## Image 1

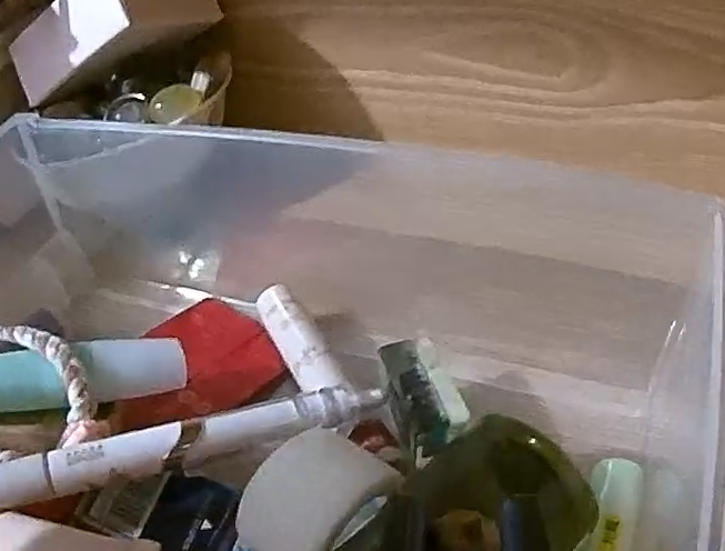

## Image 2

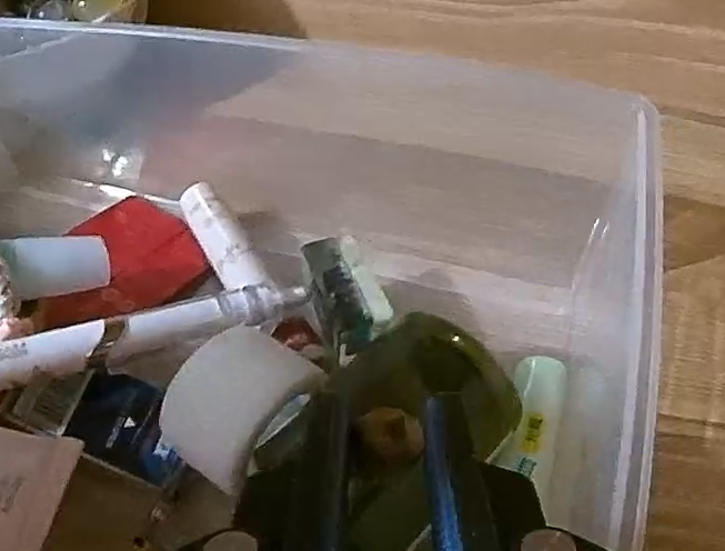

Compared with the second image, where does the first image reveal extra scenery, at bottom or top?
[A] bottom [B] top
B
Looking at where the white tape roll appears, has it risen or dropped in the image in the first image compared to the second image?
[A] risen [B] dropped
B
